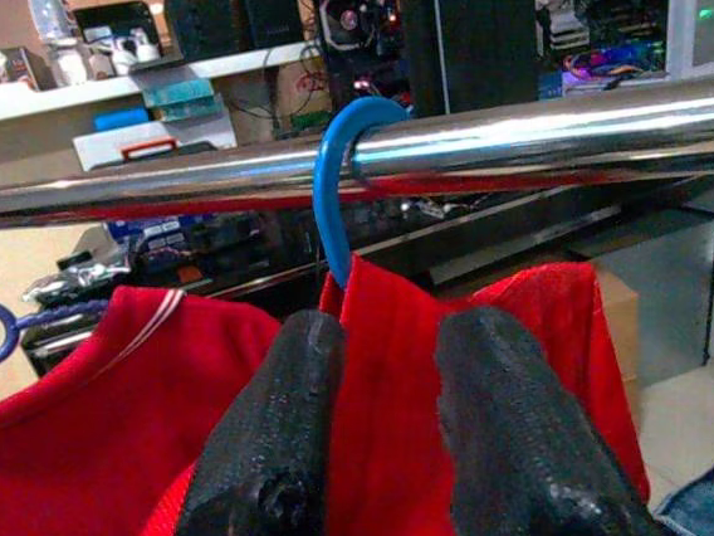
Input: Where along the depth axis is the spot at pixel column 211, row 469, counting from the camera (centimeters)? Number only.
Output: 6
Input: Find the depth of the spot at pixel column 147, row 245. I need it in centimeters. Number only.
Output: 88
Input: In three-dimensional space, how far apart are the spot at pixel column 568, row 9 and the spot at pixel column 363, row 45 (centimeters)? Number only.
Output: 48
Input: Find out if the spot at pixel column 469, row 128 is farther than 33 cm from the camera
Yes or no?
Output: no
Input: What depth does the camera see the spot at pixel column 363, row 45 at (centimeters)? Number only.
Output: 106
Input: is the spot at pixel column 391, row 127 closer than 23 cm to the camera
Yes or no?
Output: yes
